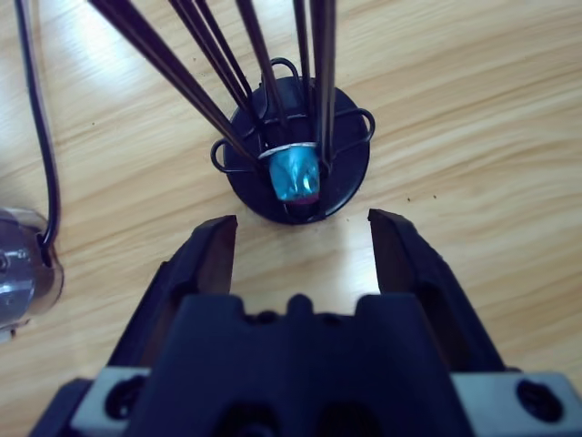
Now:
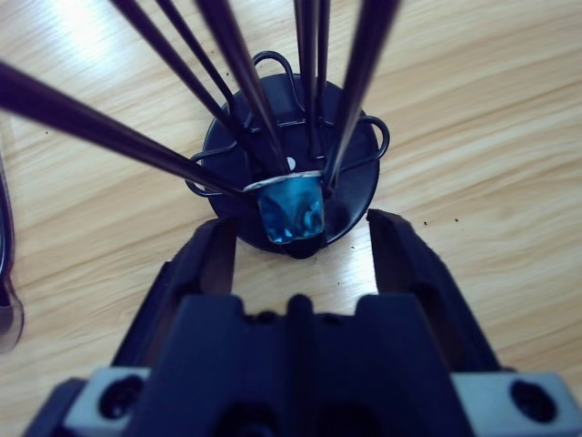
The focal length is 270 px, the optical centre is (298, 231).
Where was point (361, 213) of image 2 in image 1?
[354, 190]
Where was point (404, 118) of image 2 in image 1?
[389, 113]
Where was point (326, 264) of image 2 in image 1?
[325, 234]
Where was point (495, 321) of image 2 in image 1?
[469, 284]
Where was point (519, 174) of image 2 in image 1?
[488, 158]
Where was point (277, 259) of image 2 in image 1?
[284, 229]
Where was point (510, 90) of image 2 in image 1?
[479, 90]
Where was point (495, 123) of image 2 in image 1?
[466, 116]
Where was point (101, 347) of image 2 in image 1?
[130, 305]
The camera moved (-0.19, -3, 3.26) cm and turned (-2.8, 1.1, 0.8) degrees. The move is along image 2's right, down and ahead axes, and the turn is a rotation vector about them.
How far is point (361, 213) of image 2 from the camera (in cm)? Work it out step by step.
Match in image 1: (354, 190)
Lens distortion: small
With the camera's turn undone = (354, 190) rotated by (2.8, -1.1, -0.8) degrees = (348, 176)
Shift in y = 176 − 213 = -37 px
Pixels from centre = 176 − 231 = -55 px
Depth = (focal length × move down − pixels from centre × move ahead) / shift = (270 × (-3) − (-55) × 3.26) / (-37) = (-810 − (-179.3)) / (-37) = -630.7 / (-37) = 17.0 cm
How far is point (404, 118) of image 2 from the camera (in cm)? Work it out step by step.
Match in image 1: (389, 113)
Lens distortion: small
With the camera's turn undone = (389, 113) rotated by (2.8, -1.1, -0.8) degrees = (384, 96)
Shift in y = 96 − 118 = -22 px
Pixels from centre = 96 − 231 = -135 px
Depth = (focal length × move down − pixels from centre × move ahead) / shift = (270 × (-3) − (-135) × 3.26) / (-22) = (-810 − (-440.1)) / (-22) = -369.9 / (-22) = 16.8 cm
